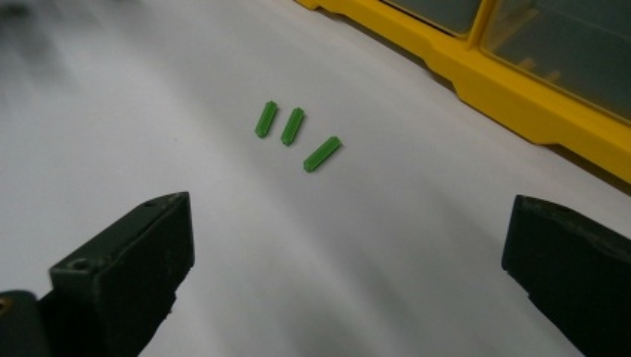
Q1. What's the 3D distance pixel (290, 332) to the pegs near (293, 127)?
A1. 10.9 centimeters

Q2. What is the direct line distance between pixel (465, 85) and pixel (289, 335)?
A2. 16.1 centimeters

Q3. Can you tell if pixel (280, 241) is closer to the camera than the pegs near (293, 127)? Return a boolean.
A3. True

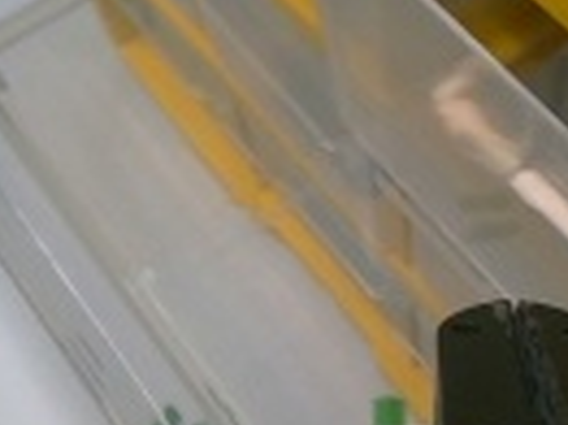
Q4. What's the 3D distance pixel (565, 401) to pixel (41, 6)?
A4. 11.2 centimeters

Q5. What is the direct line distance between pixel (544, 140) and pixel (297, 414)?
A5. 29.9 centimeters

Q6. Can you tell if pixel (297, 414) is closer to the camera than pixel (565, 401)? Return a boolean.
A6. False

